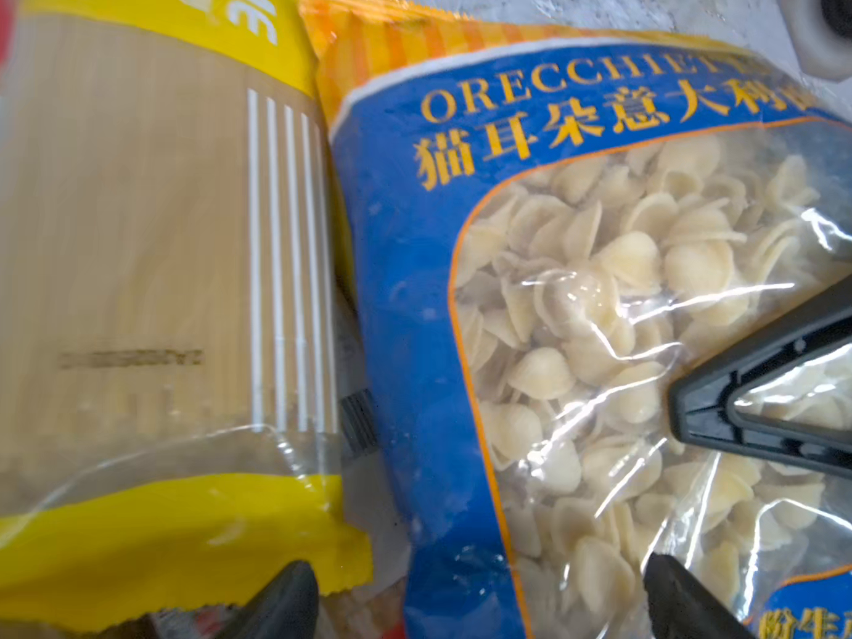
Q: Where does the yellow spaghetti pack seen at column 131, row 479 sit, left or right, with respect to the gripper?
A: I'd say left.
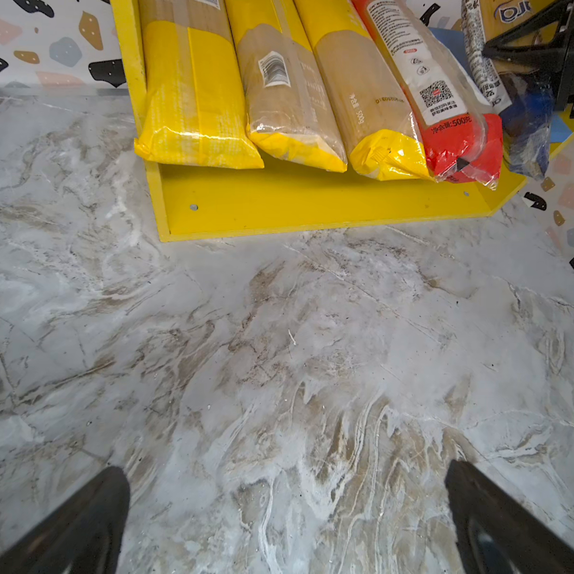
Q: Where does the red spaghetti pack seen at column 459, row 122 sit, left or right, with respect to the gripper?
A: I'd say right.
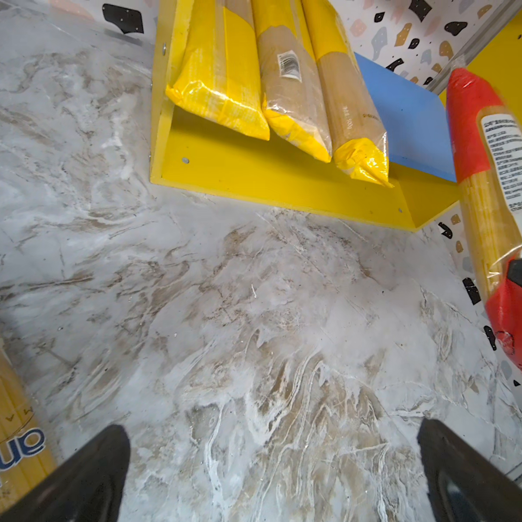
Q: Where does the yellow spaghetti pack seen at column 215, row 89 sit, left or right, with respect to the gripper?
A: I'd say left.
